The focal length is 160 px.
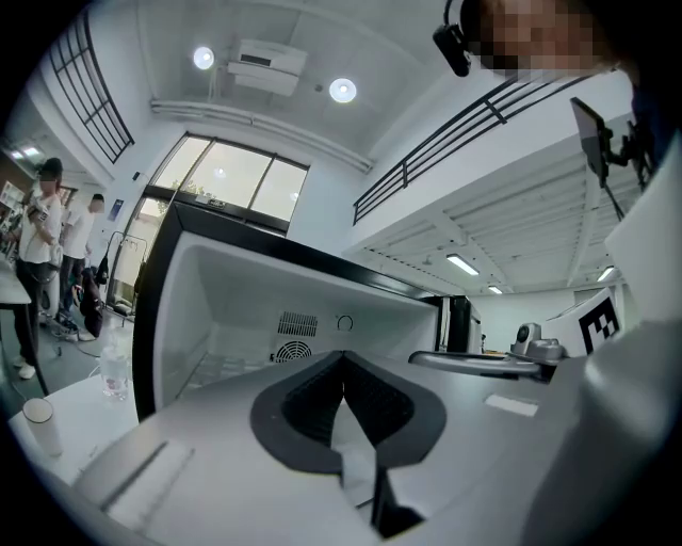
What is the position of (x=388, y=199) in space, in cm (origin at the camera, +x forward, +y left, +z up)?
(228.1, -70.9, 113.0)

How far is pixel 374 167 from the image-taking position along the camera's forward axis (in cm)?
329.4

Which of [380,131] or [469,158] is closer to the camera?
[469,158]

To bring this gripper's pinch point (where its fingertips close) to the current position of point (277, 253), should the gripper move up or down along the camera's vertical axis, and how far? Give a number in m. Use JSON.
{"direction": "up", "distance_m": 0.071}

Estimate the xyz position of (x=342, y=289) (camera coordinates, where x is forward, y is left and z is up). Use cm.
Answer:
(17.6, -0.1, -1.7)

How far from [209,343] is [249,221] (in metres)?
3.166

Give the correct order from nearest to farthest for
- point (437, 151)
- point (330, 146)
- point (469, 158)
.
point (469, 158), point (437, 151), point (330, 146)

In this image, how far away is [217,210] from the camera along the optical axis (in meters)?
2.517

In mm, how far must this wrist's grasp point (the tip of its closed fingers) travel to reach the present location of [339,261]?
86

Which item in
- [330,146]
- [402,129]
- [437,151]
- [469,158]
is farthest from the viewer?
[330,146]

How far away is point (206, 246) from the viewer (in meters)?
0.105

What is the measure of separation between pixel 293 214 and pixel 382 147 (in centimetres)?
249.9

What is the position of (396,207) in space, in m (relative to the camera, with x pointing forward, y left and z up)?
(2.029, -0.745, 0.903)

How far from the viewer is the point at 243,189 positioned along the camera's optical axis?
2.761m

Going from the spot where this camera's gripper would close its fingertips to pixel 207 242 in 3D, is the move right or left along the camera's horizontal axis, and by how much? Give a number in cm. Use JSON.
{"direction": "left", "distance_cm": 11.5}

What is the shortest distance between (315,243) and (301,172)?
189.7 centimetres

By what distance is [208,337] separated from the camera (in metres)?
0.224

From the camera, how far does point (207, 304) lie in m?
0.185

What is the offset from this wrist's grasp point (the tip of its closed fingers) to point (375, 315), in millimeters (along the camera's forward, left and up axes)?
(277, -75, -48)

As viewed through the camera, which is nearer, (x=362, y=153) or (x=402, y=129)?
(x=402, y=129)

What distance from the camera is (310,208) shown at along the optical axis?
3.031 m

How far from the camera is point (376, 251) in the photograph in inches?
130.59

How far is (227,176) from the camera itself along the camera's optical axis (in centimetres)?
263.1

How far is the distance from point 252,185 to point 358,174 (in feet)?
8.145

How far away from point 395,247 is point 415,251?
0.383 meters

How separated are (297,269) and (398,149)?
3.629 meters

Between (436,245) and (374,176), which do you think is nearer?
(436,245)
